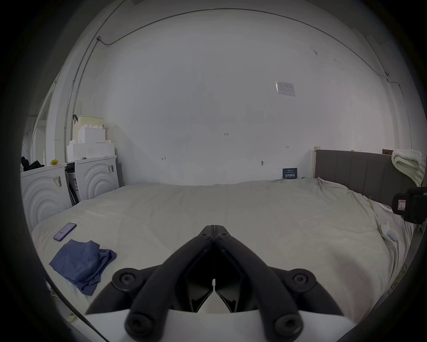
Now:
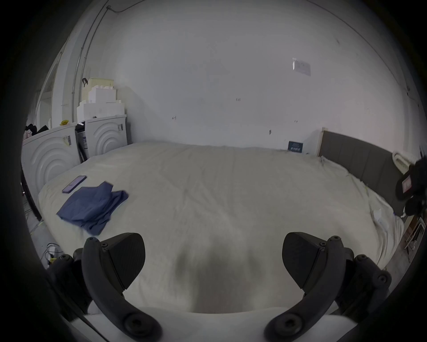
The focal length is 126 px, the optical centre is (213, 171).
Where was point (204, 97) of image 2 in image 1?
[191, 135]
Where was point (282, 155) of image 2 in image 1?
[278, 186]
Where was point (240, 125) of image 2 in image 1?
[230, 160]
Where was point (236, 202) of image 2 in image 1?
hidden
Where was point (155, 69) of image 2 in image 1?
[142, 108]
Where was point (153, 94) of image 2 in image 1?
[141, 135]
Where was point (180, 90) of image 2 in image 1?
[167, 129]
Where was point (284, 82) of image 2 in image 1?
[269, 109]
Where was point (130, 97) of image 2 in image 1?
[119, 137]
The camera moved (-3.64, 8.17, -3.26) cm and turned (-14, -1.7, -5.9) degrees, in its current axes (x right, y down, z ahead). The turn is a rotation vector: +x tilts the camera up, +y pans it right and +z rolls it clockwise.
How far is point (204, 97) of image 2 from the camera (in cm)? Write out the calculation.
Match in image 1: (191, 135)
Lens distortion: too large to triangulate
Estimated depth ~ 108.9 cm
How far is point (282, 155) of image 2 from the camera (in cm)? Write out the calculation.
Match in image 1: (278, 186)
Lens distortion: too large to triangulate
Estimated depth ~ 93.6 cm
